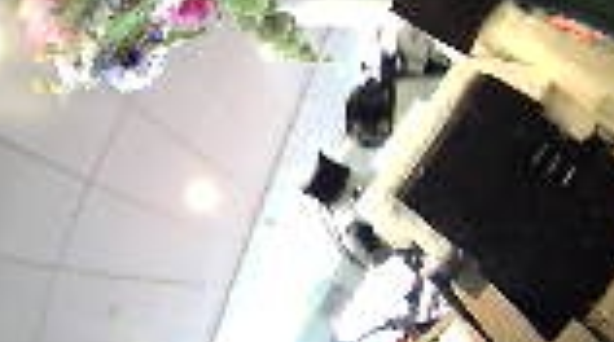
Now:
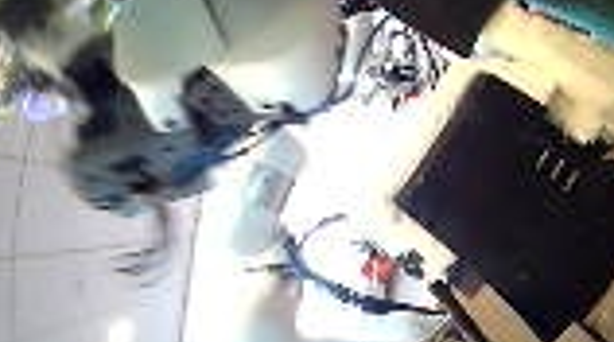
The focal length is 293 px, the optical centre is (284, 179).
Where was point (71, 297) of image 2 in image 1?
[103, 319]
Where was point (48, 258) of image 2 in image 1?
[89, 278]
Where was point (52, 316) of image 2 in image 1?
[80, 334]
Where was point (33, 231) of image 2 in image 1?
[80, 249]
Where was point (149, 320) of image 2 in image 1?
out of view
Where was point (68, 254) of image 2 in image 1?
[108, 278]
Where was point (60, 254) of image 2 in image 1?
[101, 276]
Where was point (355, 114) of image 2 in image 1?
hidden
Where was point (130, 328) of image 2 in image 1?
out of view
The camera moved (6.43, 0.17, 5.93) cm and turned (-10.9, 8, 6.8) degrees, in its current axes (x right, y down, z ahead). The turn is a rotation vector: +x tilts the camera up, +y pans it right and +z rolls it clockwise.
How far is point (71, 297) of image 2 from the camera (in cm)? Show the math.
Match in image 1: (103, 319)
Lens distortion: too large to triangulate
Depth by eye ~ 166.9 cm
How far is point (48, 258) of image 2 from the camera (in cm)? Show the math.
Match in image 1: (89, 278)
Lens distortion: too large to triangulate
Depth by eye ~ 148.7 cm
